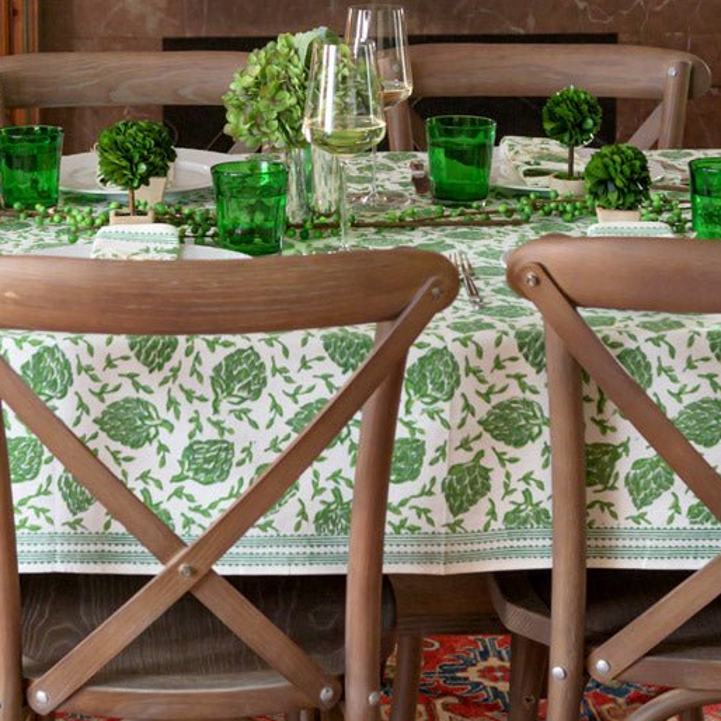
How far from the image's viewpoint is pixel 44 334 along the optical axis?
1.76m

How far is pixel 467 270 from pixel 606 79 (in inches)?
42.2

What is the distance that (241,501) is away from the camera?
1629 mm

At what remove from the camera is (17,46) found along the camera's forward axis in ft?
13.0

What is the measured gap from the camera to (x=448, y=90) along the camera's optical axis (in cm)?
302

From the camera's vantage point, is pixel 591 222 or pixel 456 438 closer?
pixel 456 438

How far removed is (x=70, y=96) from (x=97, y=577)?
1.24 m

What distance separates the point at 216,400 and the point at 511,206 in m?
0.70

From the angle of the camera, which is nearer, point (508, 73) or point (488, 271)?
point (488, 271)

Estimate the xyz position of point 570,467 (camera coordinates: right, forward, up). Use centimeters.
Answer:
(18, 171, -9)

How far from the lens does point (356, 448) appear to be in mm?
1765

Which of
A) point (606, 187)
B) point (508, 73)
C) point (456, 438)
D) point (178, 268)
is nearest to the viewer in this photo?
point (178, 268)

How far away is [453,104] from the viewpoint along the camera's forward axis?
4248mm

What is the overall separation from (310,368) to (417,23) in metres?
2.45

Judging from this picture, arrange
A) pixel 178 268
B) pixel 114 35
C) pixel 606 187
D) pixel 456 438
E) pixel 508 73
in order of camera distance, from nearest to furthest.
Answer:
pixel 178 268
pixel 456 438
pixel 606 187
pixel 508 73
pixel 114 35

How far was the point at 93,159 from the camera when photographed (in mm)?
2612

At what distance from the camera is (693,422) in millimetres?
1824

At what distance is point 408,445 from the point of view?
181cm

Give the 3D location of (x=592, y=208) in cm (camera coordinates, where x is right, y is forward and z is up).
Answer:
(28, 234, 18)

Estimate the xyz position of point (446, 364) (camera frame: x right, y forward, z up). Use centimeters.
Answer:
(8, 180, 0)

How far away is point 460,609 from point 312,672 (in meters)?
0.42

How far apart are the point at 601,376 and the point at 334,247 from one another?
21.6 inches

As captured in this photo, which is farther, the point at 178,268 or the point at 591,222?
the point at 591,222
